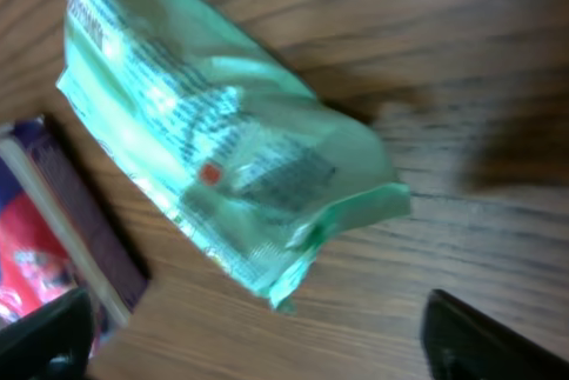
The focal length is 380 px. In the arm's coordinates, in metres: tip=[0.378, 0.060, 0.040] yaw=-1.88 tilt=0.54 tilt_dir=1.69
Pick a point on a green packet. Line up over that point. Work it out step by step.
Green packet: pixel (266, 172)
Spot straight below the gripper: (279, 272)
Offset right in the picture ≈ -0.009 m
Offset up in the picture ≈ 0.024 m
Picture right, in the arm's axes = (cos(yaw), sin(yaw)) = (cos(-1.88), sin(-1.88)) = (-0.304, -0.953)
Picture up, in the arm's axes = (-sin(yaw), cos(yaw)) = (0.953, -0.304)
Move = offset right · picture right + offset up · picture up = -0.009 · (-0.304, -0.953) + 0.024 · (0.953, -0.304) = (0.026, 0.001) m
Target = tip + move = (0.378, 0.060) + (0.026, 0.001) = (0.404, 0.061) m
Distance to move = √(0.026² + 0.001²) = 0.026 m
Lined up already (within 0.02 m)? 0.026 ≥ 0.02, so no
